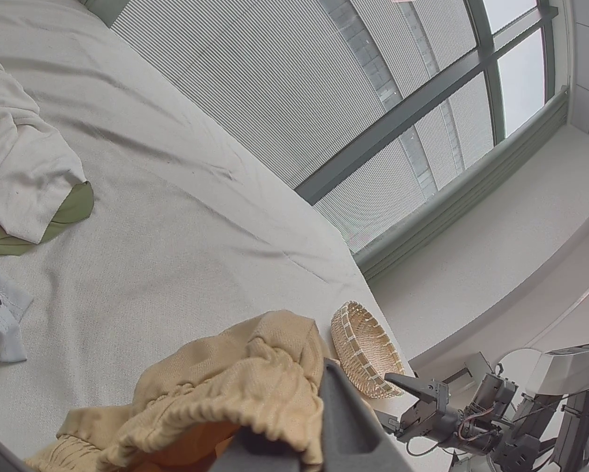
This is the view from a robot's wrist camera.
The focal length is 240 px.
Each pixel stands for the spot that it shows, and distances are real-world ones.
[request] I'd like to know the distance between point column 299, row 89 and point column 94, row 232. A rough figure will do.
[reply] My estimate is 46 inches.
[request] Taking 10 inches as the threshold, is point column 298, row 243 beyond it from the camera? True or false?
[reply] true
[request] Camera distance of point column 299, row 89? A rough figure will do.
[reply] About 44 inches from the camera.
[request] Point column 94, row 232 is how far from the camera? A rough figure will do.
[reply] About 10 inches from the camera.
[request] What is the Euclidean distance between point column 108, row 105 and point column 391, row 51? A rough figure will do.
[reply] Just about 54 inches.
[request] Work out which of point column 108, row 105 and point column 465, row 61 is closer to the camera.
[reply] Looks like point column 108, row 105.
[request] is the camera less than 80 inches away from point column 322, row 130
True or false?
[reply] true
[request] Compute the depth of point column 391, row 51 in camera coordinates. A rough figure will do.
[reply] Maybe 42 inches.
